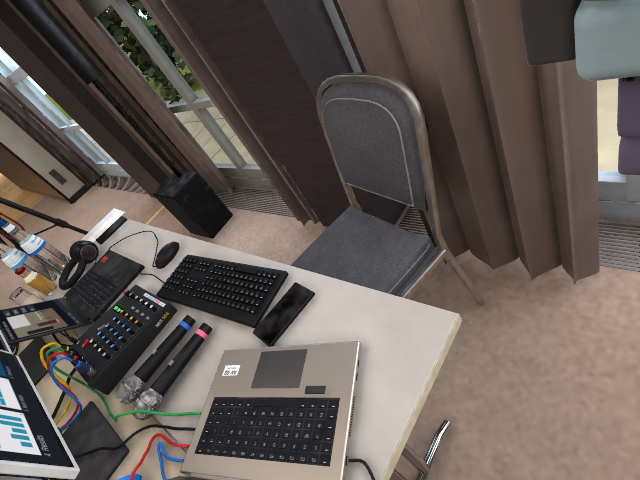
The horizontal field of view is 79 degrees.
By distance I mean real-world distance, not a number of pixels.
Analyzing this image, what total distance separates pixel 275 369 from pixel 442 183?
938mm

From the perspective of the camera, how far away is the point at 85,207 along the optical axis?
183.04 inches

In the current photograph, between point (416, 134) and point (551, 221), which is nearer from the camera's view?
point (416, 134)

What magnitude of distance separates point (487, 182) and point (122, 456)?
3.969 ft

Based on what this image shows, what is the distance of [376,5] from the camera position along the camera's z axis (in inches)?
39.10

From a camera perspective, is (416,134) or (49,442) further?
(416,134)

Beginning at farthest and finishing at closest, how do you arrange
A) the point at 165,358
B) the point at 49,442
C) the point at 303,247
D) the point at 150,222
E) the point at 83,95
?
1. the point at 150,222
2. the point at 83,95
3. the point at 303,247
4. the point at 165,358
5. the point at 49,442

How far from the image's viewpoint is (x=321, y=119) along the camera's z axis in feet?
4.220

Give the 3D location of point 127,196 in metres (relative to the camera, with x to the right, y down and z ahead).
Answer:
(-2.087, -0.472, 4.202)

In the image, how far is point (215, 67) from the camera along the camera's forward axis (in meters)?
1.658

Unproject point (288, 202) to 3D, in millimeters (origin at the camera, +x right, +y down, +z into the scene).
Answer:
(-176, -210, 2166)

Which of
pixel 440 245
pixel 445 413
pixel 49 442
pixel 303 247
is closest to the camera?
pixel 49 442

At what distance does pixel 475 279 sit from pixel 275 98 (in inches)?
42.86

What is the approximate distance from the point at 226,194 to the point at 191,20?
67.04 inches

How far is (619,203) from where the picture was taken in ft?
4.523

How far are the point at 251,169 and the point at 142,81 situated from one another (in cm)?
86.6

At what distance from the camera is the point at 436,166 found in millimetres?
1334

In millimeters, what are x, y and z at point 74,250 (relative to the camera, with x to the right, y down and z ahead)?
(-942, 40, 1487)

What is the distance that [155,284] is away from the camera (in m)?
1.204

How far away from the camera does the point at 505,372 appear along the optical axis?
1.273 metres

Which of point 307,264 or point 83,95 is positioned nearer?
point 307,264

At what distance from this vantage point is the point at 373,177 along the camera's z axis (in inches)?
47.28

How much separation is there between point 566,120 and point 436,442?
0.967m
